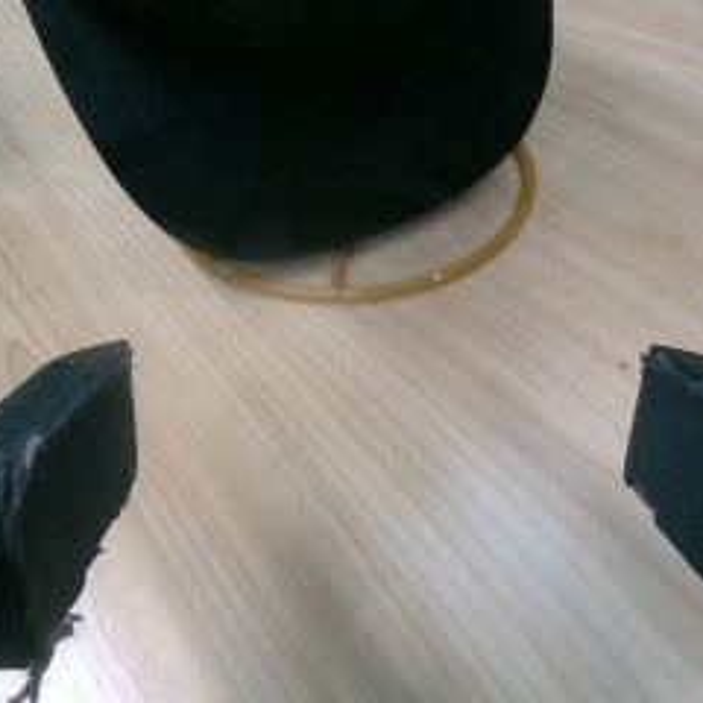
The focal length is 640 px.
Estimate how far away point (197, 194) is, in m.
0.21
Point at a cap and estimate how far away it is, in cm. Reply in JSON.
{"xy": [300, 101], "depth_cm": 21.2}
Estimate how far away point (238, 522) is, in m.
0.18
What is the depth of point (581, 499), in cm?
17.9
